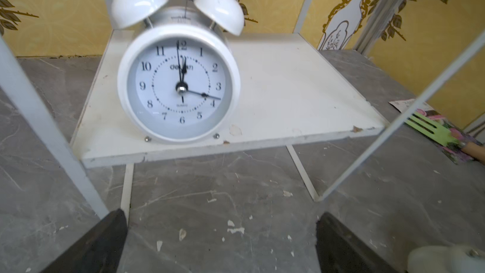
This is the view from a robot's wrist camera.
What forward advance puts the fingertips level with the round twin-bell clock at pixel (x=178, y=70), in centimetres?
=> 5.9
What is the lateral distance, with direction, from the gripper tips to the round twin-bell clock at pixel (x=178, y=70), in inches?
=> left 0.9
